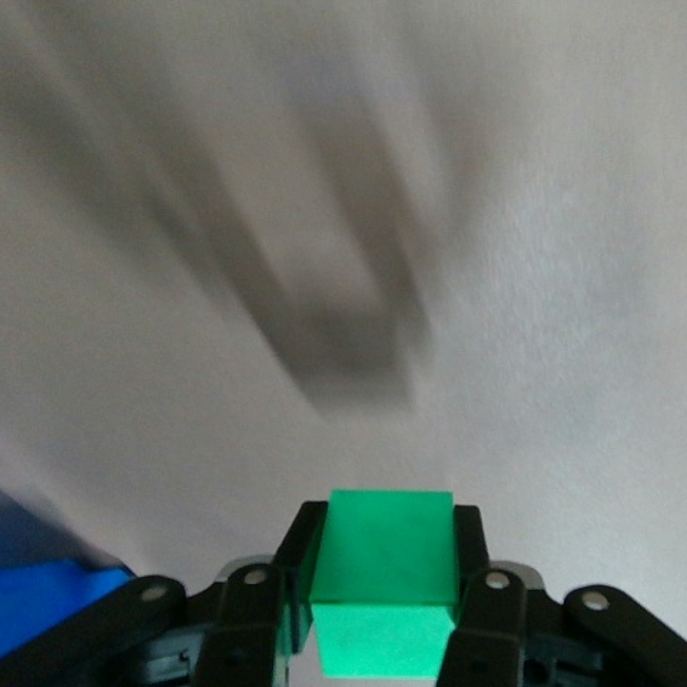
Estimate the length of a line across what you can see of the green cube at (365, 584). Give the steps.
Physical size ≈ 3.3 cm
Edges: (314, 584), (457, 584)
Apparent size = 457 - 314 = 143 px
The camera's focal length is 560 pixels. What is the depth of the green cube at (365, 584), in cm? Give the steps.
Depth = focal length × physical size / apparent size = 560 × 3.3 / 143 = 12.9 cm
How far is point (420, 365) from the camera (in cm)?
17.7
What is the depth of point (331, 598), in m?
0.12
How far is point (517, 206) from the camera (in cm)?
14.4
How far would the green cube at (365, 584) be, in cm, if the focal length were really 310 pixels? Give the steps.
Depth = focal length × physical size / apparent size = 310 × 3.3 / 143 = 7.2 cm
